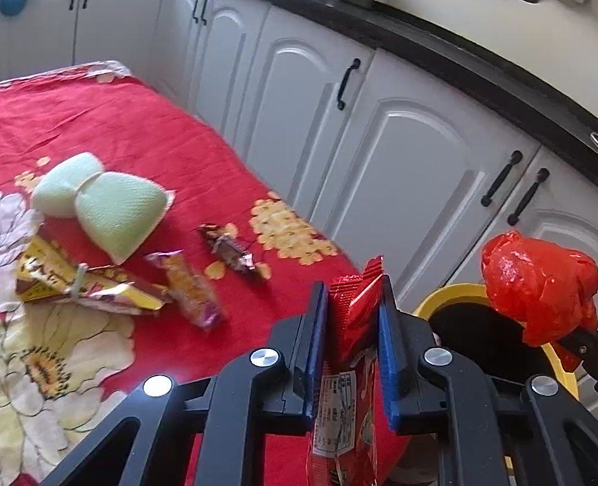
1. Tell me if point (583, 54) is beyond 500 millimeters from the camera. Write 1 for yes and 0 for no.
1
2. how much further back is point (438, 23) compared to the red wrapper at (348, 415)
Give it in mm. Reply in plain English.
Just about 890 millimeters.
3. how far apart point (583, 54) and the red wrapper at (348, 415)
Give it in mm. Reply in plain English.
Roughly 1178 millimeters in a straight line.
4. In terms of distance from the camera, by what margin does point (258, 42) exceed point (567, 358) (mm)? Reply in plain English.
Around 713 millimeters, I think.
